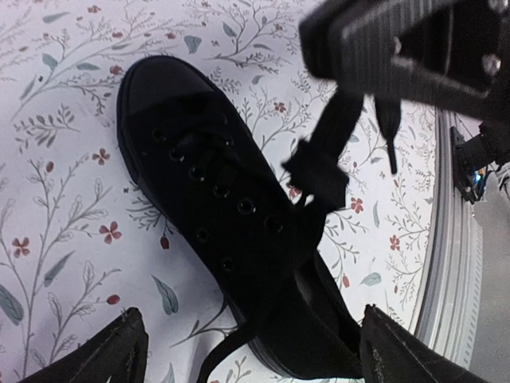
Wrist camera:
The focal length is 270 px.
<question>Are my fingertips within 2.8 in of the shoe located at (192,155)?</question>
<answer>No</answer>
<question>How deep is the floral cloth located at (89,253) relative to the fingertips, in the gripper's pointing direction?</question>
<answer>5 cm</answer>
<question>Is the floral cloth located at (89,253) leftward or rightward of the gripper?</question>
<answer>Left</answer>
